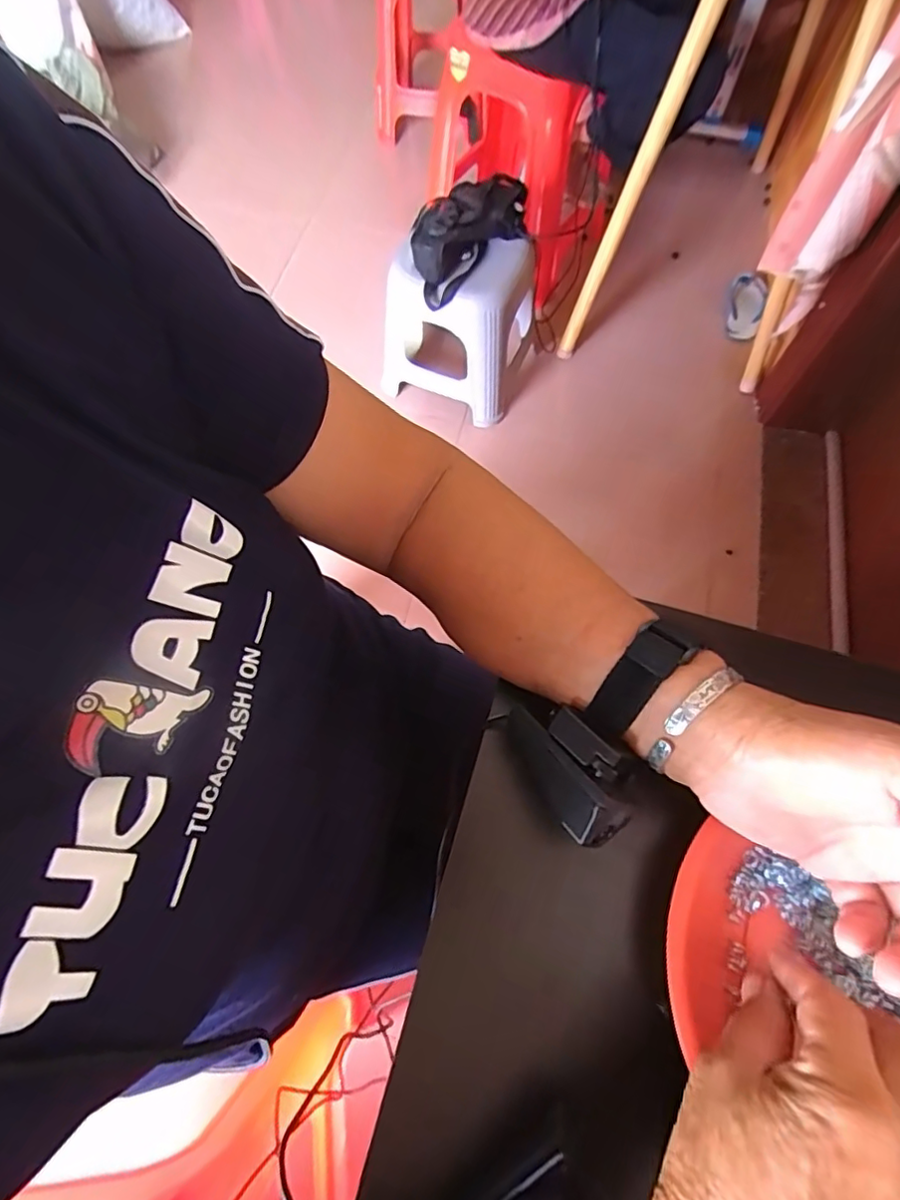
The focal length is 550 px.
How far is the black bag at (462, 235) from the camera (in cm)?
110.4
